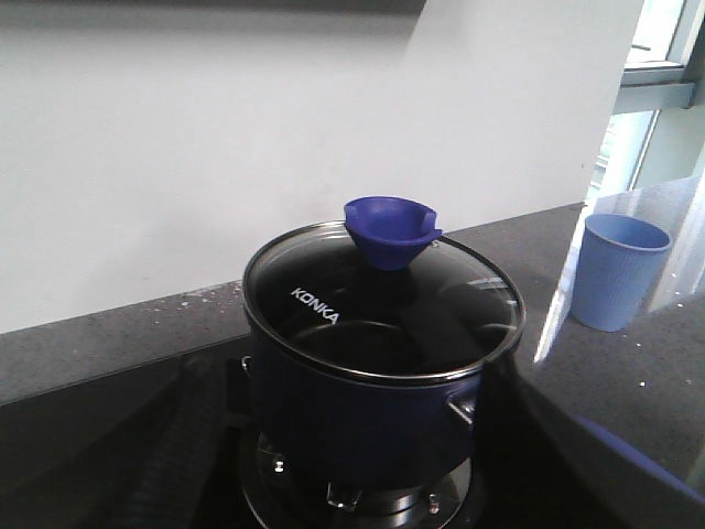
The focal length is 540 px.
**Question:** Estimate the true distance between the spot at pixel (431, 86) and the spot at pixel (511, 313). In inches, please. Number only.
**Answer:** 14.8

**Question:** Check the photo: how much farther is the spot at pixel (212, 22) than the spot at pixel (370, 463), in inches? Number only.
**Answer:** 7.1

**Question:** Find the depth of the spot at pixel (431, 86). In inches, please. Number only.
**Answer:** 24.5

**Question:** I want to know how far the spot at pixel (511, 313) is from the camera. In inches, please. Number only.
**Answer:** 12.5

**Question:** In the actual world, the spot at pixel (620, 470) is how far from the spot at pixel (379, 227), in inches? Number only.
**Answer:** 9.4

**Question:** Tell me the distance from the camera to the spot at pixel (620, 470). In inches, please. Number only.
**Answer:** 3.1

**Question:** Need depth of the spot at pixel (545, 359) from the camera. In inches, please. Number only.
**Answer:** 20.4

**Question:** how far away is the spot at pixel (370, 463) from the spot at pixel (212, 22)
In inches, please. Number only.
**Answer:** 14.8

